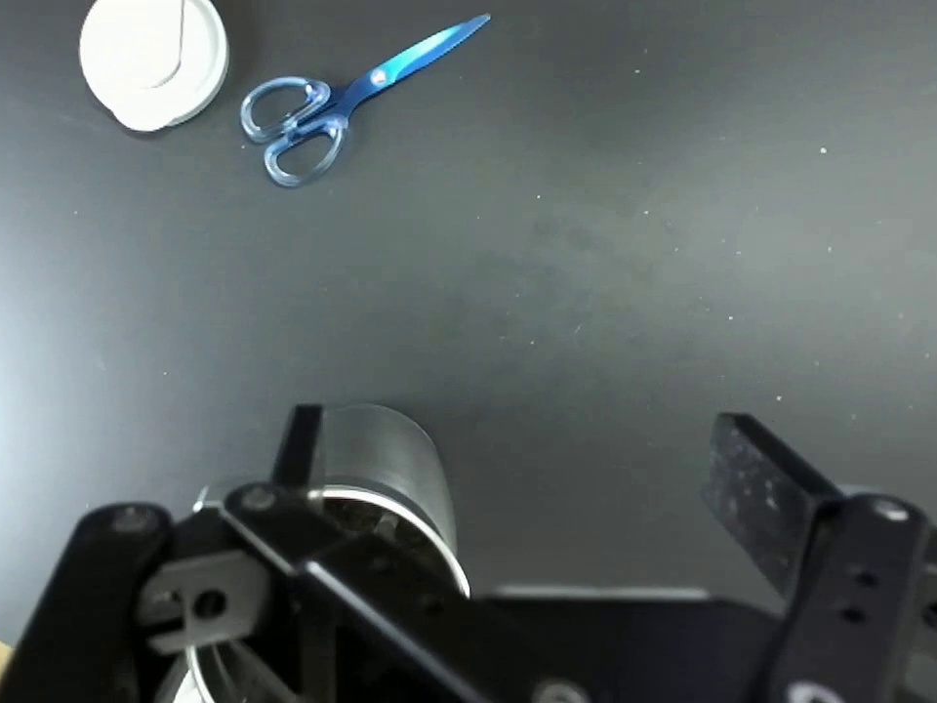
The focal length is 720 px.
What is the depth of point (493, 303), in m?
0.436
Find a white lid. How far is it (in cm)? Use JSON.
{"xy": [153, 50], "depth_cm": 42.1}
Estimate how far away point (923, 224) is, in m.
0.432
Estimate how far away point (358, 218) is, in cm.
43.7
